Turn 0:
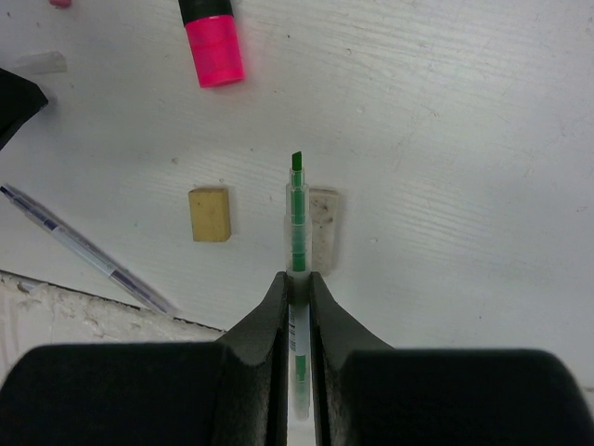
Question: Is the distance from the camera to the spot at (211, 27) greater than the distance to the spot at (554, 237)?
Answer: No

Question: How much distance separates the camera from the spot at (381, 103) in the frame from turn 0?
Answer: 20.7 centimetres

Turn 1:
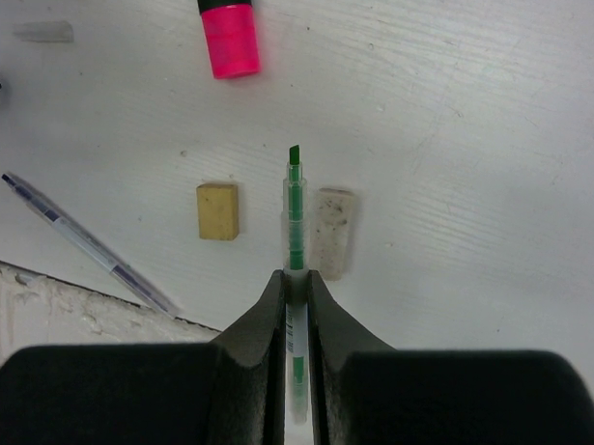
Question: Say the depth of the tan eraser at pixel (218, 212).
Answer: 22.6 centimetres

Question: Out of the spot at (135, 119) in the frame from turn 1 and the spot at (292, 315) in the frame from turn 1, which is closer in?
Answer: The spot at (292, 315) in the frame from turn 1

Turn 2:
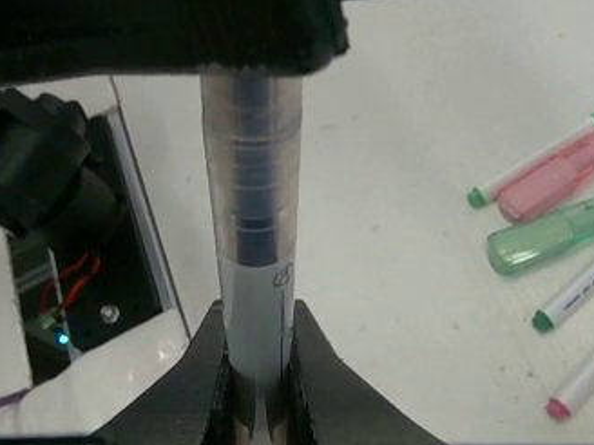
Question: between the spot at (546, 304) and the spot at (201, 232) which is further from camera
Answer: The spot at (201, 232)

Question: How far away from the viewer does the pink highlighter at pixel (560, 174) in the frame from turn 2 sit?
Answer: 44.6 centimetres

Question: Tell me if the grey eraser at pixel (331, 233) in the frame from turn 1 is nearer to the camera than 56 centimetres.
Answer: Yes

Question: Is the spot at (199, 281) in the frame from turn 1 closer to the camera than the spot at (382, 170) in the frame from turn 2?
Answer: Yes

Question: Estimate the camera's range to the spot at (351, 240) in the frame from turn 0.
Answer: 23.4 centimetres

